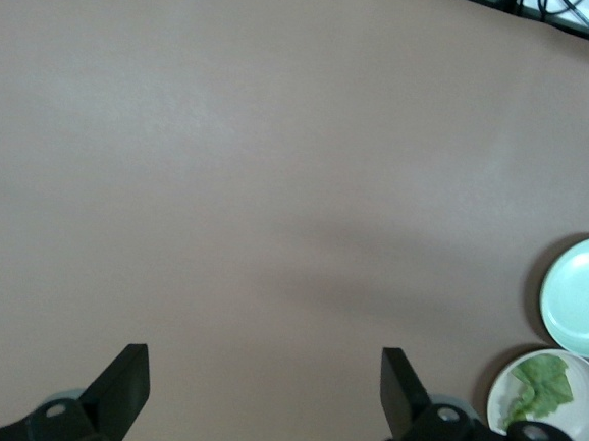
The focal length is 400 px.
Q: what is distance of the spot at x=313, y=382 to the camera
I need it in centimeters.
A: Roughly 64 cm from the viewpoint.
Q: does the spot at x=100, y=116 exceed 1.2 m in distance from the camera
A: No
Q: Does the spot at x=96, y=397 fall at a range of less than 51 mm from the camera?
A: No
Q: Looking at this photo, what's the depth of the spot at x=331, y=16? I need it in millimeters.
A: The depth is 571 mm.
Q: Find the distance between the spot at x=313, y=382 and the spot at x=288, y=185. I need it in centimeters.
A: Just about 32 cm.
